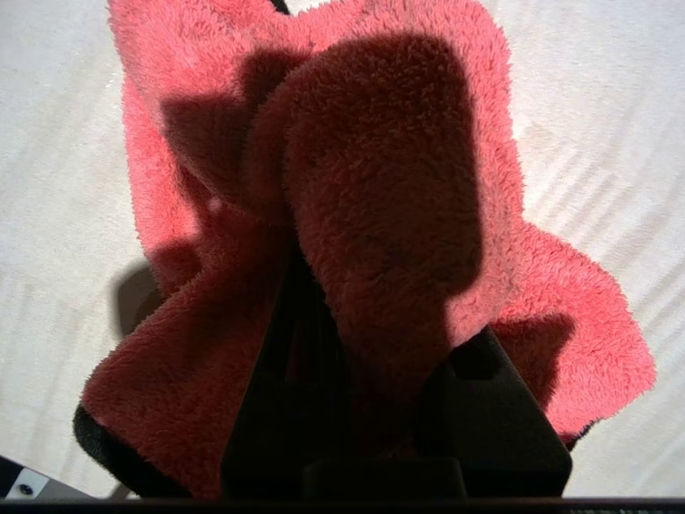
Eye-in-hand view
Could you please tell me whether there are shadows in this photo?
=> Yes, there are dark shadows in the photo.
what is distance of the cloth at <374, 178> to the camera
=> Approx. 84 mm
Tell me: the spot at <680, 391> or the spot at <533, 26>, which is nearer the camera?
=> The spot at <533, 26>
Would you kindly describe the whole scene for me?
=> A fluffy pinkish-red cloth lies crumpled on a pale surface with a faint grain, and part of it is bunched up near the dark jaws of a gripper. Strong light falls across the scene, leaving deep shadows over much of the cloth.
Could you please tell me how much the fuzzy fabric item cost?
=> I'm sorry, but the price can't be determined from the photo.
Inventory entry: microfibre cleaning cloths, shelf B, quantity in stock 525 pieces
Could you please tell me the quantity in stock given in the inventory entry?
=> The inventory entry gives a quantity of 525 pieces in stock.
